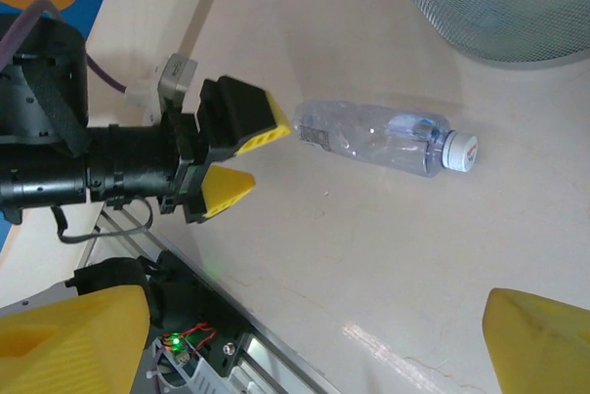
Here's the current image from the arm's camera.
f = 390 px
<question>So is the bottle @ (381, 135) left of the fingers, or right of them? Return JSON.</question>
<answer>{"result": "right"}</answer>
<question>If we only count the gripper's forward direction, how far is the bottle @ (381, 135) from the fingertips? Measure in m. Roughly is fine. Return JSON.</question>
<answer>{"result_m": 0.26}</answer>
